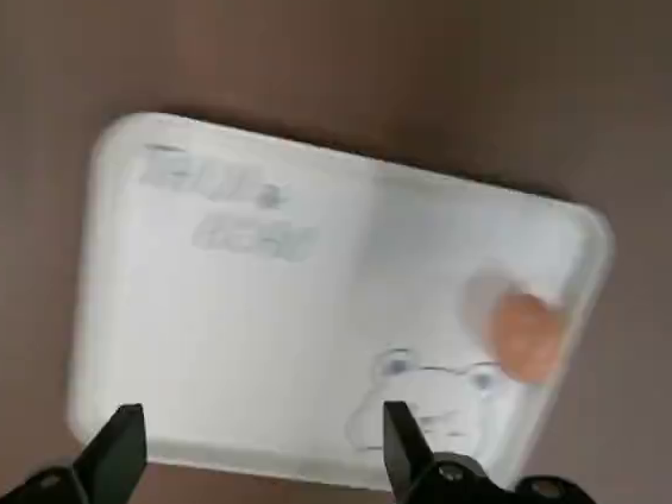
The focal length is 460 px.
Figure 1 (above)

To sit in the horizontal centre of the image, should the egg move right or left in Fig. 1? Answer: Left.
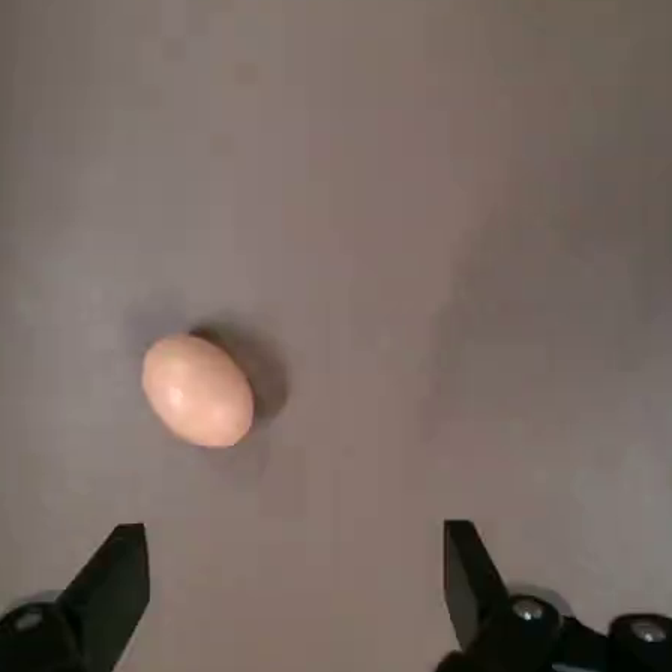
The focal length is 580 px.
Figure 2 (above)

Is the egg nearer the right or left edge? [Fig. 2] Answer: Left.
